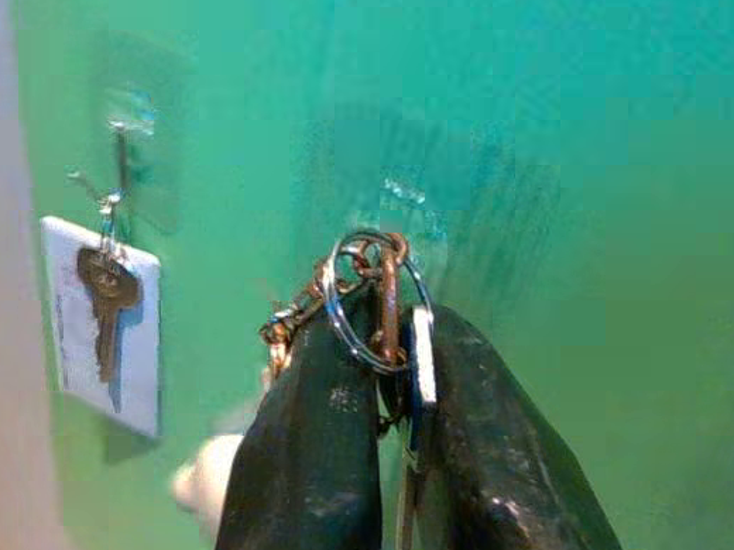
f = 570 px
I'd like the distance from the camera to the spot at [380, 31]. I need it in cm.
10.6 cm.
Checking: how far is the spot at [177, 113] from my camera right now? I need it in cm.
Maybe 14.1 cm.
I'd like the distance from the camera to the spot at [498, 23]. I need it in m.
Estimated at 0.095 m.
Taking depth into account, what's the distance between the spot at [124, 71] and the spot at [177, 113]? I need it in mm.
Estimated: 22 mm.
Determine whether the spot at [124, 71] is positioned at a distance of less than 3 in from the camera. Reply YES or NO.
NO
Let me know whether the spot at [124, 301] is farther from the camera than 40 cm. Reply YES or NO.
NO
